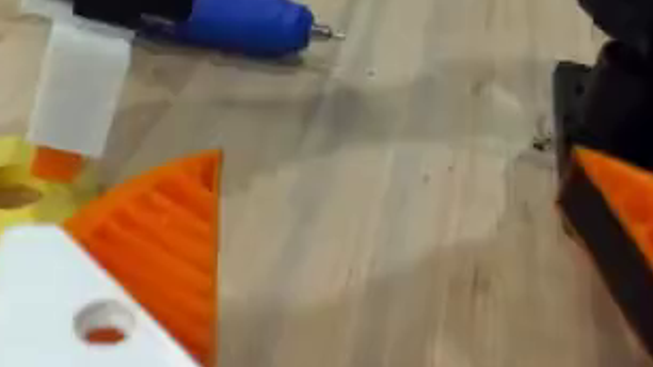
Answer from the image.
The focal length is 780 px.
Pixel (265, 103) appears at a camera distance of 0.516 metres.
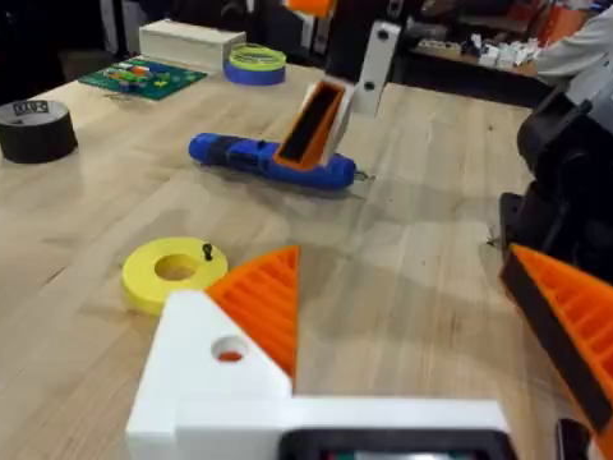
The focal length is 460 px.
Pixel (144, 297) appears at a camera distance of 0.367 metres.
